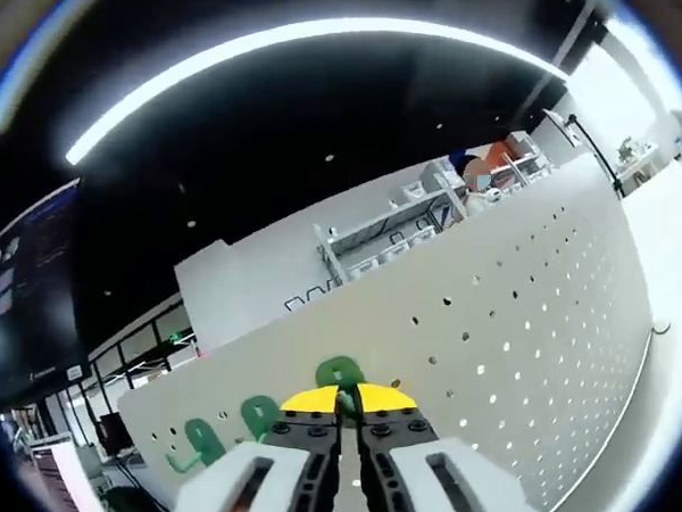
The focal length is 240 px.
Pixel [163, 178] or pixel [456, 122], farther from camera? Comparing pixel [456, 122] and pixel [163, 178], the more distant object is pixel [456, 122].
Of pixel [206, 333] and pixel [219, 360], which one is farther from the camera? Of pixel [219, 360] and pixel [206, 333], the one with the larger depth is pixel [206, 333].
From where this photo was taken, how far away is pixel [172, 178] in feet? Pixel [172, 178] has a depth from the camera of 5.7 ft.
